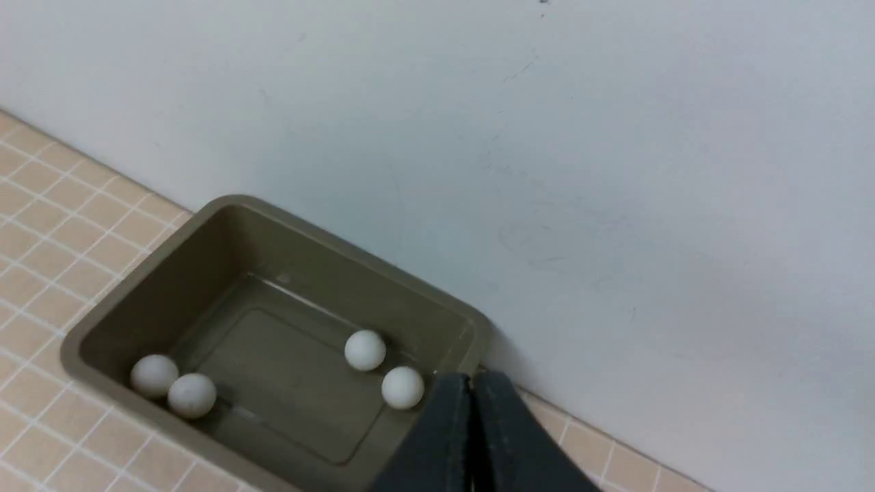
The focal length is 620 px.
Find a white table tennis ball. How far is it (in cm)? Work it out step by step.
Pixel: (153, 373)
Edge pixels: (135, 363), (170, 386)
Span in the image = sqrt((170 - 135)^2 + (386 - 363)^2) = 42 px
Actual span ≈ 3.7 cm
Depth = focal length * actual span / span in the image = 620 * 3.7 / 42 = 54.6 cm
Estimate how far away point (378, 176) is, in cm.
49.4
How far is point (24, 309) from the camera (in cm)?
61.1
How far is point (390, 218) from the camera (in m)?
0.53
